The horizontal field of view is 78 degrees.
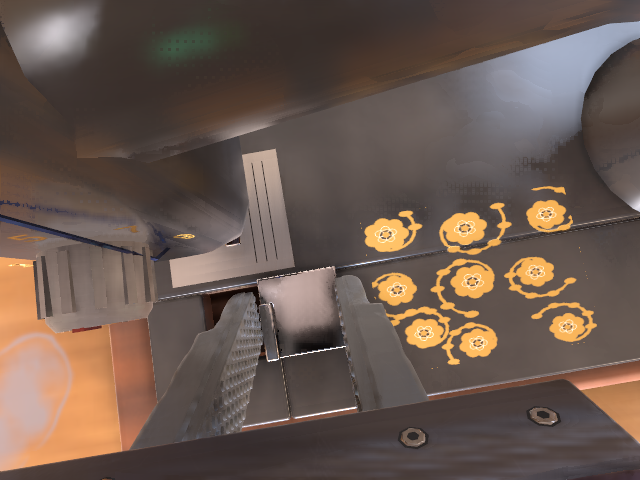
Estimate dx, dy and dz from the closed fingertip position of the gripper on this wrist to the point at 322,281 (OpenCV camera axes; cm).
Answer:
(1.1, -1.2, 0.7)

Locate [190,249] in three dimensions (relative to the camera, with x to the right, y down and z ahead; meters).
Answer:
(-0.034, 0.003, 0.106)

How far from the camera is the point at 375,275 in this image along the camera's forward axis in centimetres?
19.1

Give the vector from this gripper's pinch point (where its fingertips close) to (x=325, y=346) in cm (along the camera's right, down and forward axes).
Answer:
(1.3, 1.8, 0.3)

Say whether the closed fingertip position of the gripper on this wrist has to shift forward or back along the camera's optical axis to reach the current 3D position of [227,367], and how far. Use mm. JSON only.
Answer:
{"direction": "back", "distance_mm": 63}

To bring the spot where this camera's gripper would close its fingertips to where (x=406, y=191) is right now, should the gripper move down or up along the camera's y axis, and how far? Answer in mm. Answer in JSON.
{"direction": "up", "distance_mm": 55}

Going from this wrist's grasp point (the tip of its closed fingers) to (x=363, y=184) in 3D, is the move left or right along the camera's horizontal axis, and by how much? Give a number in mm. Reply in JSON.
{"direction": "right", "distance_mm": 31}

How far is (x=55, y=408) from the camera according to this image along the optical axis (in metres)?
0.249

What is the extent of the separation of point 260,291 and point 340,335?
43mm

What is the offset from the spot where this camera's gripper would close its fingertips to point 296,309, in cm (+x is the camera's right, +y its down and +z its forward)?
(-0.1, 0.1, 0.6)

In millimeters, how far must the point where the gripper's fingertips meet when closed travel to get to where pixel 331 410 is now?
50

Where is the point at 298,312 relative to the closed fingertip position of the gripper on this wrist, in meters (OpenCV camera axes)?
(0.000, 0.003, 0.006)

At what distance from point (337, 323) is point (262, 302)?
0.037m

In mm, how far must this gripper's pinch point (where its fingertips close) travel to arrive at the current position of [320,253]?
29

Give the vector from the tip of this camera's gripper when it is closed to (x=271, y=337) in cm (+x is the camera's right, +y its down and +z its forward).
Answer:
(-1.2, 1.3, -0.1)

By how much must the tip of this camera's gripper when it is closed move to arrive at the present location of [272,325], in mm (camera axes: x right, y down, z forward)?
(-12, 8, -1)

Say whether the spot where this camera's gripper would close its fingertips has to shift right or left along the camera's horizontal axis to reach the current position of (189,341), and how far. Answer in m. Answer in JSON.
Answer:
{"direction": "left", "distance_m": 0.052}

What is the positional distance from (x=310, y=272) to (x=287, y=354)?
0.130ft

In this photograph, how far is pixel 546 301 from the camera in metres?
0.187

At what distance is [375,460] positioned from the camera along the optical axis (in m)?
0.060
